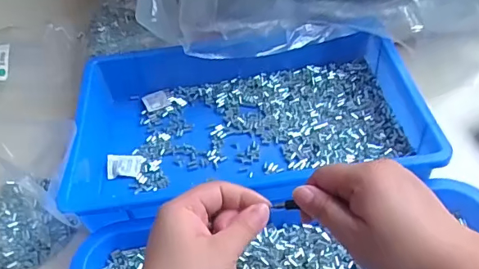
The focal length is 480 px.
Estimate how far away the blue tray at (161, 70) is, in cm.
54.0
